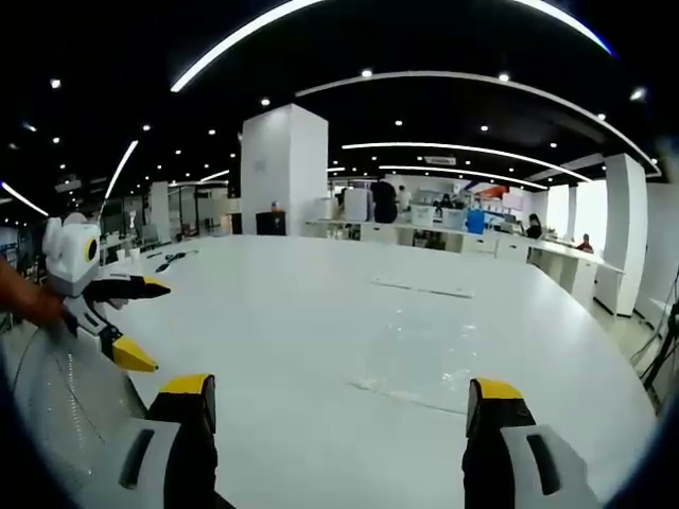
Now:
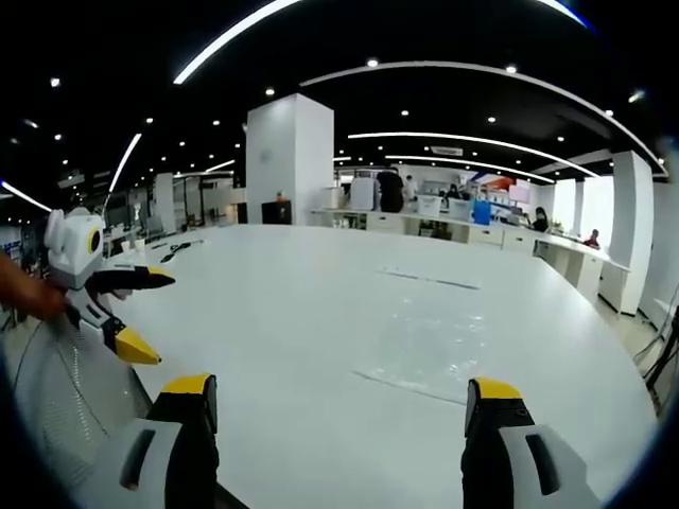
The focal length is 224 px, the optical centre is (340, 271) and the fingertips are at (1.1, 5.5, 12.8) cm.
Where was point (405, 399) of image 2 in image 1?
[400, 408]
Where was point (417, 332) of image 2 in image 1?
[410, 342]
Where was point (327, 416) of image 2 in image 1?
[322, 424]
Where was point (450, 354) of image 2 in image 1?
[442, 364]
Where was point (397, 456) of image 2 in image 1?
[392, 464]
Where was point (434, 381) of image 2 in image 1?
[428, 391]
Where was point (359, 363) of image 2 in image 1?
[352, 373]
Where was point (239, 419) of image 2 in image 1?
[235, 425]
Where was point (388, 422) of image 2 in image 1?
[383, 431]
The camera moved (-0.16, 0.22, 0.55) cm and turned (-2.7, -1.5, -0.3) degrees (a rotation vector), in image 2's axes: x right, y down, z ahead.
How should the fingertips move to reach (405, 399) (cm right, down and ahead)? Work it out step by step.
Same point in image 1: (400, 408)
Lens distortion: too large to triangulate
Estimated depth ≈ 21.5 cm
Right of the camera ≈ 7.3 cm
Down from the camera ≈ 14.4 cm
From the fingertips = (right, down, depth) - fingertips = (7.3, 14.4, 21.5) - (1.1, 5.5, 12.8) = (6.2, 8.9, 8.7) cm
Between the fingers? no
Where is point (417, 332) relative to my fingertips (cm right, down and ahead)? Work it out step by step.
Same point in image 1: (410, 342)
Lens distortion: small
With the camera's turn undone = (410, 342) rotated by (2.7, 1.5, 0.3) degrees = (415, 331)
Parallax in x = 415 - 417 = -2 px, too small to triangulate
Estimated depth ≈ 34.0 cm
Right of the camera ≈ 12.5 cm
Down from the camera ≈ 9.9 cm
From the fingertips = (right, down, depth) - fingertips = (12.5, 9.9, 34.0) - (1.1, 5.5, 12.8) = (11.4, 4.4, 21.2) cm
Between the fingers? no
